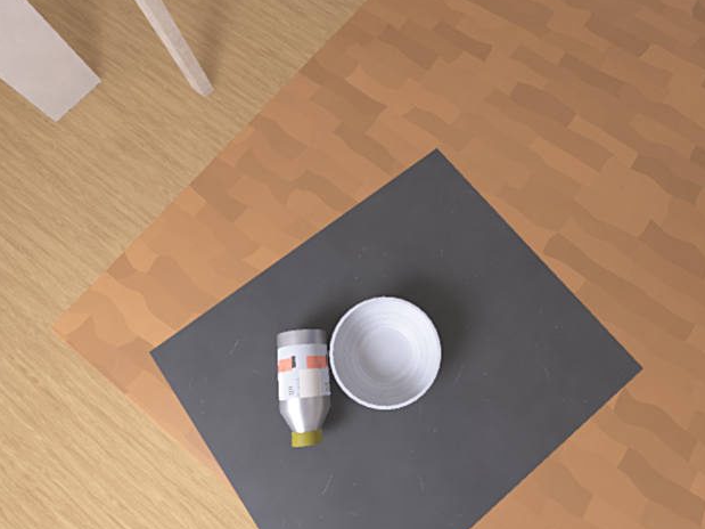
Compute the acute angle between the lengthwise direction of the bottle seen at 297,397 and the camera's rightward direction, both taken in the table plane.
85 deg.
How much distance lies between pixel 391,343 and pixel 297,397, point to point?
118 millimetres.
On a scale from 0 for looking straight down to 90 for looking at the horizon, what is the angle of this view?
19 deg.
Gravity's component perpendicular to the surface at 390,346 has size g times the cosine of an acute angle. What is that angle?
0 deg.
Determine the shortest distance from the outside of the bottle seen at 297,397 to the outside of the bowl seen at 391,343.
8 millimetres.
